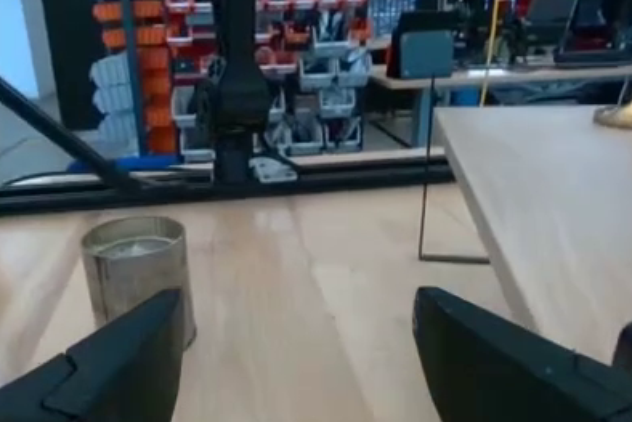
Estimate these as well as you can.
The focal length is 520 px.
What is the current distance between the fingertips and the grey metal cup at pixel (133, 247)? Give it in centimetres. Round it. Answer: 29 centimeters, roughly.
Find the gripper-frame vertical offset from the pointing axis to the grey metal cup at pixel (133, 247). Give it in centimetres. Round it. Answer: Shift 10 centimeters down.
